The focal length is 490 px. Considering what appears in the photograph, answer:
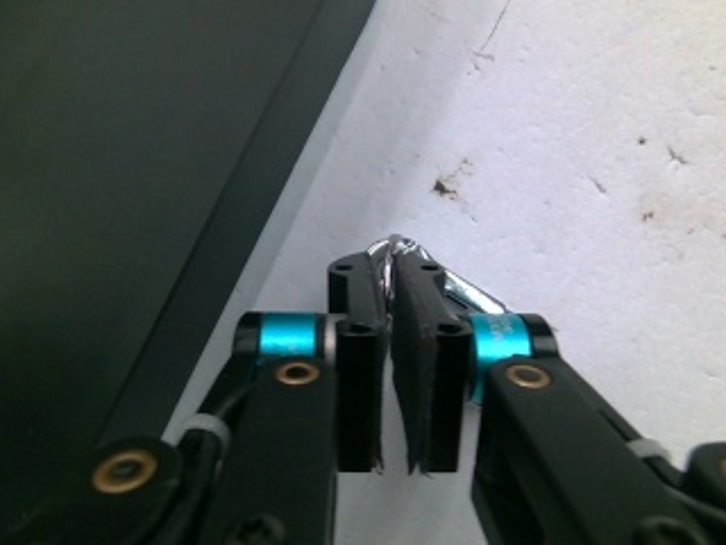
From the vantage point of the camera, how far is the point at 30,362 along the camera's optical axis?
0.411 ft

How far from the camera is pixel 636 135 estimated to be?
0.430 feet

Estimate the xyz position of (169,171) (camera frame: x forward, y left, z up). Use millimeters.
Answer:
(136, 55, 28)

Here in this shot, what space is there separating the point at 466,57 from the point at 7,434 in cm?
15.9

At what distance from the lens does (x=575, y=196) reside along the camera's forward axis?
12.8 cm

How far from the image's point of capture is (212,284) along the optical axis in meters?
0.11

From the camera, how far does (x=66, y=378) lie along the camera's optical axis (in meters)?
0.12

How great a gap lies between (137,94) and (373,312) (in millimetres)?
110

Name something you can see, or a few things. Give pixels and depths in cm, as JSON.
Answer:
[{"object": "black oval tray", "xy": [57, 205], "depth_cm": 13.6}, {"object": "white foam mat", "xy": [647, 137], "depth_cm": 13.1}]

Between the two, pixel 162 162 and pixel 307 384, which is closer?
pixel 307 384

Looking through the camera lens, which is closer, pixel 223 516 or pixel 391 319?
pixel 223 516

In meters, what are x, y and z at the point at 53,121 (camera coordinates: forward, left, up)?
(0.143, 0.094, 0.046)

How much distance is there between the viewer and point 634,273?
0.402 ft

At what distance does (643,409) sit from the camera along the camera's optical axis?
4.52 inches

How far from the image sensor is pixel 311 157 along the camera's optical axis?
0.443 ft

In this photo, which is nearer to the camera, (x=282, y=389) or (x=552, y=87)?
(x=282, y=389)

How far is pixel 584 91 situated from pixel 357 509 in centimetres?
12.1

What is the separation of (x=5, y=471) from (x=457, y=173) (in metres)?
0.14
